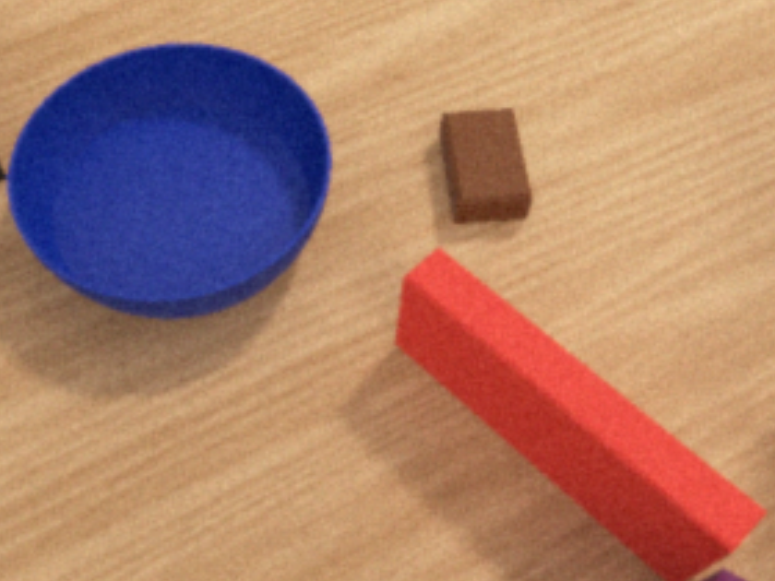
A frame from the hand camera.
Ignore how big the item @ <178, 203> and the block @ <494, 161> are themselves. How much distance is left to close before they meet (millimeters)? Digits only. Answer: 34
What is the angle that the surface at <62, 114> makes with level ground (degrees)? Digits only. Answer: 78
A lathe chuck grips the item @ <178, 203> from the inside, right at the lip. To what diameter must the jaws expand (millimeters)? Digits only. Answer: 80
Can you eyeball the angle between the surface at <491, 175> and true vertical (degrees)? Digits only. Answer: 90
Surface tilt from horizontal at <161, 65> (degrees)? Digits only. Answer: 79
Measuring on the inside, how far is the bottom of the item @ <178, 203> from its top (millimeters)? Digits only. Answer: 18
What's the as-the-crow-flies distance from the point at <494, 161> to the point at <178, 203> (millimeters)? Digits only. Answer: 86
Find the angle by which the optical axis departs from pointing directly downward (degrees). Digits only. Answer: 32
